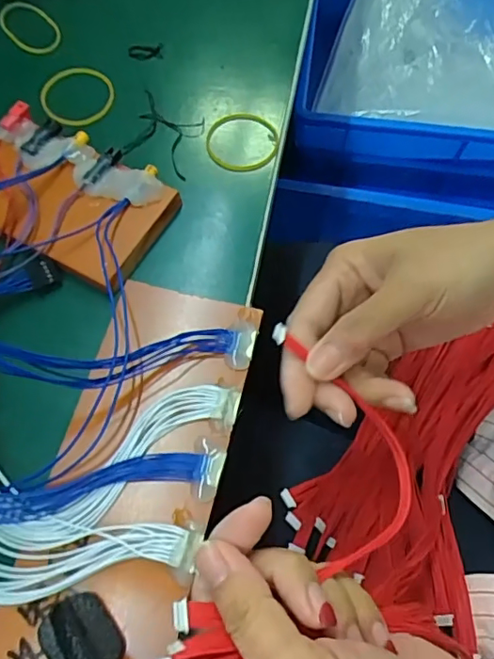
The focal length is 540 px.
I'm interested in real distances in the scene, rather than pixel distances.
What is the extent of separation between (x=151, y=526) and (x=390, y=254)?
17.2cm

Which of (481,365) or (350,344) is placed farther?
(481,365)

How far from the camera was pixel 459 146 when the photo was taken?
66.6 cm

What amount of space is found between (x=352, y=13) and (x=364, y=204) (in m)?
0.259

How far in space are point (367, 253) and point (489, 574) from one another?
0.712ft

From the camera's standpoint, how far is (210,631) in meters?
0.213

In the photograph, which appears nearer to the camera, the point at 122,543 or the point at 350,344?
the point at 122,543

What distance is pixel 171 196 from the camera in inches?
12.01

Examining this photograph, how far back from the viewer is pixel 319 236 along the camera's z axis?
71.7 centimetres

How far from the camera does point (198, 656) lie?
0.197m

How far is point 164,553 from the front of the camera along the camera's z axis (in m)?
0.228

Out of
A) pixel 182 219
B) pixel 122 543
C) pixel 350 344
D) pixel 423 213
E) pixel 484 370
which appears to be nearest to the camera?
pixel 122 543

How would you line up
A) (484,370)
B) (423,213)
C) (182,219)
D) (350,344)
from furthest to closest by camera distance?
(423,213)
(484,370)
(182,219)
(350,344)

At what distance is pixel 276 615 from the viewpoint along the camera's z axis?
0.204 meters

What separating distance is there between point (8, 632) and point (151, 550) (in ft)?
0.205

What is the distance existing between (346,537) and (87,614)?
0.588ft

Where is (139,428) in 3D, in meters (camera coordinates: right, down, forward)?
(-0.049, 0.045, 0.251)

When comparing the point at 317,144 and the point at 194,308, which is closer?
the point at 194,308

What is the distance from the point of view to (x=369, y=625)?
0.734 feet

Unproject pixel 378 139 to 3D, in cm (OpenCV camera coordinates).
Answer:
(16.6, -23.9, 67.3)

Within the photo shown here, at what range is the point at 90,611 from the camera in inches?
8.62

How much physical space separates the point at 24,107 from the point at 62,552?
0.821 ft

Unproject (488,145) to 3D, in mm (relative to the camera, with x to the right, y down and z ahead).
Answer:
(299, -228, 661)
